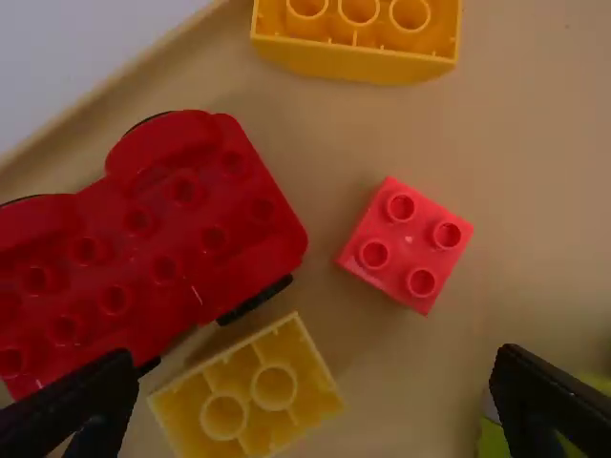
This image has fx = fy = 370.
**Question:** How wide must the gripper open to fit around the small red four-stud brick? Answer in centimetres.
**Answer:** 3.3

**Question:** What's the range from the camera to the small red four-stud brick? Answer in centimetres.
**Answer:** 11.5

